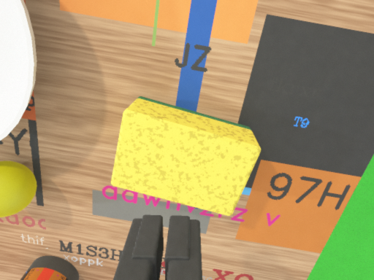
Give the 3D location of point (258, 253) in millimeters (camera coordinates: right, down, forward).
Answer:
(72, 114, 247)

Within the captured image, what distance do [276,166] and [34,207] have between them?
0.232 meters

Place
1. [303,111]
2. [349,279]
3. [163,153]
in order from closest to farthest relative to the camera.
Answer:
1. [163,153]
2. [303,111]
3. [349,279]

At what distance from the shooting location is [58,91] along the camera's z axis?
192 millimetres

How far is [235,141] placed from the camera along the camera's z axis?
158 mm

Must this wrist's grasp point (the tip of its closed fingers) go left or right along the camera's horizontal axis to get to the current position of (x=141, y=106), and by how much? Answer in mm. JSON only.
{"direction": "left", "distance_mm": 22}

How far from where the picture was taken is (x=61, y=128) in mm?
204

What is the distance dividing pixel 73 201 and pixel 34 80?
0.126m

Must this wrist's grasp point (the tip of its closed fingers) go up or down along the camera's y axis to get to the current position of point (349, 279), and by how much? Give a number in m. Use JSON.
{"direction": "down", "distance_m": 0.723}

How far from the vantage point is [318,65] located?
173 millimetres

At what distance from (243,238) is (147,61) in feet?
0.612

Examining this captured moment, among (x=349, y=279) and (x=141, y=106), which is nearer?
(x=141, y=106)

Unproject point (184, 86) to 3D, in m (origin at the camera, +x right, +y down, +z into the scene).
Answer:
(-0.002, -0.040, 0.185)

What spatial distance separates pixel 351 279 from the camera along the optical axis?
4.430 feet

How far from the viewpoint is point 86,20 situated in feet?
0.558

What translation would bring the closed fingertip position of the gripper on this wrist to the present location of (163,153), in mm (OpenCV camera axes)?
(-6, -34, 50)

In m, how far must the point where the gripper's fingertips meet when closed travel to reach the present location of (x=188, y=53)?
0.122

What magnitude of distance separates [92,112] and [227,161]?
0.375 feet

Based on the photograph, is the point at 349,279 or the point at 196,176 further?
the point at 349,279

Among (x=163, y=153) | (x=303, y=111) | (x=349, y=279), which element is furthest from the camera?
(x=349, y=279)

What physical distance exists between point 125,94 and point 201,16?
0.079 m

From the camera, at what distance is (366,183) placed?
3.632 feet

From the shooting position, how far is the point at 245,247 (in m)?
0.245

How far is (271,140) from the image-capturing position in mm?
198

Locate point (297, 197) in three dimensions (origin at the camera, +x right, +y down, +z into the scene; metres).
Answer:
(0.098, 0.051, 0.218)

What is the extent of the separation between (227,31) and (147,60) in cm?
6.0

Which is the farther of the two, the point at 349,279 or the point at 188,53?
the point at 349,279
